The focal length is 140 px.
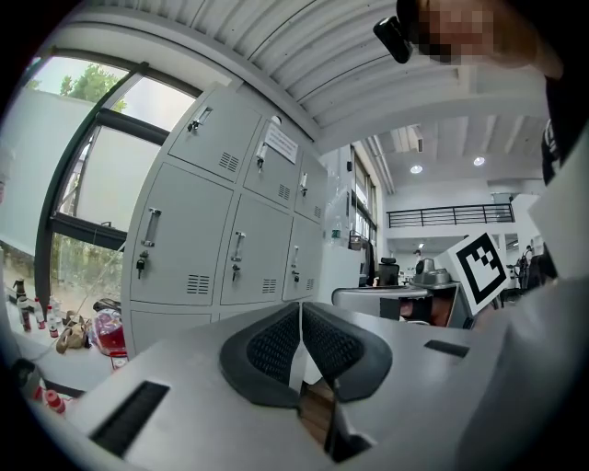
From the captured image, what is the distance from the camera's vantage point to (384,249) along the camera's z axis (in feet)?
17.384

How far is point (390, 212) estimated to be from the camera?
593.4 centimetres

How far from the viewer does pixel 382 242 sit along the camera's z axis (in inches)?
205.23

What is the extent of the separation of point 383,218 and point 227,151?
6.545 meters

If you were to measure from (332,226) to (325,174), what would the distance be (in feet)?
1.289

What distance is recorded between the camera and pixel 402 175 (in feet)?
17.364

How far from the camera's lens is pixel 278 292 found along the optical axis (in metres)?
0.613

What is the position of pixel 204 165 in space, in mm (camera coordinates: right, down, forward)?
(-311, -238, 393)

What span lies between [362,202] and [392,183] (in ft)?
11.419

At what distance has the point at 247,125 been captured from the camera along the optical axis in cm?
50.3

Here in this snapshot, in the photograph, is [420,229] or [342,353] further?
[420,229]

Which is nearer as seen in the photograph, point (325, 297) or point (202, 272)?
point (202, 272)

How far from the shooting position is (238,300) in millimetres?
472

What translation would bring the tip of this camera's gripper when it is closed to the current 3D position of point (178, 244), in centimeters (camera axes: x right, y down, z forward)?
(-35.9, -2.6, 22.9)

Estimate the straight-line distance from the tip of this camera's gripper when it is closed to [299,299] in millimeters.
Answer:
671

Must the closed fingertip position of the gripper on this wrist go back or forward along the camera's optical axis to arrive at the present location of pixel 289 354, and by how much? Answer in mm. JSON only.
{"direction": "back", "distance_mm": 25}

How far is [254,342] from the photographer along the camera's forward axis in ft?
0.197

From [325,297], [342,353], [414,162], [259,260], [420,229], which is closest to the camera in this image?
[342,353]

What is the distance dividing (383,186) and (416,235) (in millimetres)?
2786

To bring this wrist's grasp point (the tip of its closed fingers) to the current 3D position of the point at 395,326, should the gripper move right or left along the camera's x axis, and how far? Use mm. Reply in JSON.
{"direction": "right", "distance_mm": 49}

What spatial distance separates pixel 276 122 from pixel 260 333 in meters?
0.876

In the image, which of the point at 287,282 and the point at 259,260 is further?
the point at 287,282

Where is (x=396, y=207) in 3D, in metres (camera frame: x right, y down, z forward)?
(4.790, -1.328, 5.781)

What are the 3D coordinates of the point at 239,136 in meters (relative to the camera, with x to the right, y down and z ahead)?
(-0.235, -0.410, 0.483)

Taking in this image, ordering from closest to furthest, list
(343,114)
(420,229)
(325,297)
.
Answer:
(325,297), (343,114), (420,229)

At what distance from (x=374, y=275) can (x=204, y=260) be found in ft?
8.964

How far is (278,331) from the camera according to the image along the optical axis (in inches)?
3.10
